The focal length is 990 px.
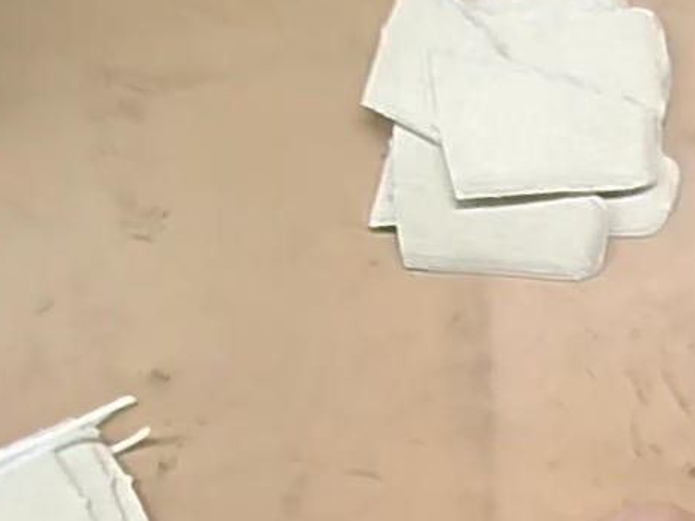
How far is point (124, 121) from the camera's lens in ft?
1.47

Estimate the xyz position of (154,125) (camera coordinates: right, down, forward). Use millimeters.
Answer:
(-78, -55, 446)

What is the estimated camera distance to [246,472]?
399 mm

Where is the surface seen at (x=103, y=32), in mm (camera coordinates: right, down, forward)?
(-101, -95, 461)

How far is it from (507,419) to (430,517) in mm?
49

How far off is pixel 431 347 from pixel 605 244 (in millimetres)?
79

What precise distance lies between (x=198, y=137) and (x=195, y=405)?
113mm

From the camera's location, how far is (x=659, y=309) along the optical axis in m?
0.37

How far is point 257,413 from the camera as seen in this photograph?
1.320 ft

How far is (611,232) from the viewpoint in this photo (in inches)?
14.84

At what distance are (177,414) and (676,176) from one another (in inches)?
8.73

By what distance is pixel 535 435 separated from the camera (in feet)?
1.22

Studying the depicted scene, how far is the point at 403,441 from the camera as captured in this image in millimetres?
385

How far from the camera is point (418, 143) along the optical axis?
0.39 m

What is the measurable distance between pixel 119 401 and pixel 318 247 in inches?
4.05

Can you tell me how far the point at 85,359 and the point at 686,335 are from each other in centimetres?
24.7

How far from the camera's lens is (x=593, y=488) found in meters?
0.36

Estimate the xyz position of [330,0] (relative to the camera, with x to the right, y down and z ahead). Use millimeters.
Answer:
(-4, -107, 436)
